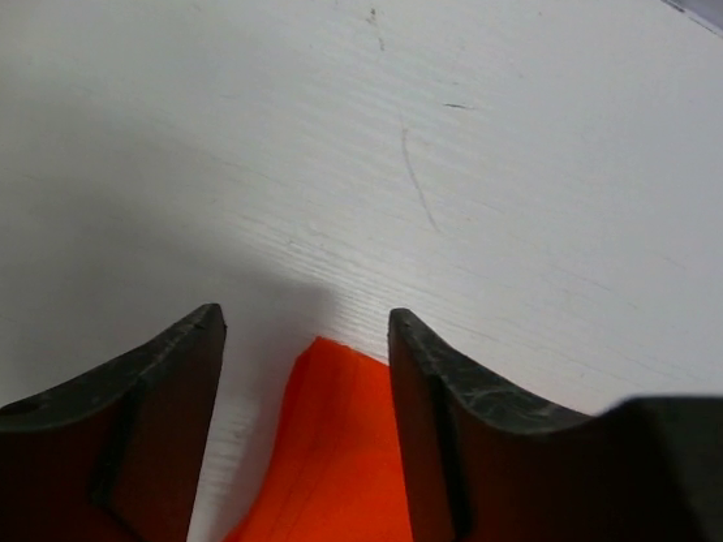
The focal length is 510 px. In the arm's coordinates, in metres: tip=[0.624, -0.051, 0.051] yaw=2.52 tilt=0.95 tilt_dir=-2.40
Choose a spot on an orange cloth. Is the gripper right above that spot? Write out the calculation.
Orange cloth: at (330, 507)
Spot straight below the gripper: (284, 312)
Error right in the image ≈ 0.018 m
Error up in the image ≈ -0.070 m
Image right, in the arm's axes = (cos(yaw), sin(yaw)) = (cos(2.52), sin(2.52)) = (-0.813, 0.582)
Image up, in the arm's axes = (-sin(yaw), cos(yaw)) = (-0.582, -0.813)
Move = error right × image right + error up × image up = 0.018 × (-0.813, 0.582) + (-0.070) × (-0.582, -0.813) = (0.026, 0.067) m
Target = tip + move = (0.624, -0.051) + (0.026, 0.067) = (0.650, 0.016) m
Length of the move = √(0.026² + 0.067²) = 0.072 m
Lined up (within 0.02 m)? 0.072 ≥ 0.02, so no
